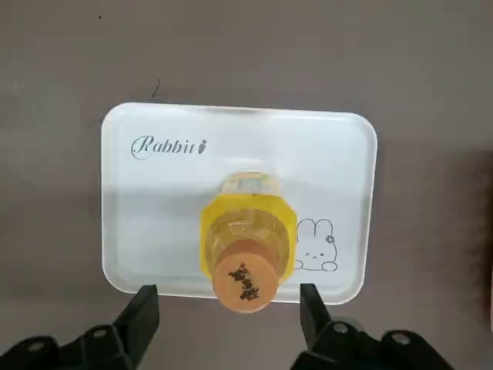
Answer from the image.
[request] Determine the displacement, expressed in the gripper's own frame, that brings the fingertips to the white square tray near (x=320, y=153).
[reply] right 3.6 inches, up 2.7 inches, forward 7.5 inches
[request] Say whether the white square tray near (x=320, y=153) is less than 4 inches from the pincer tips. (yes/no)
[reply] no
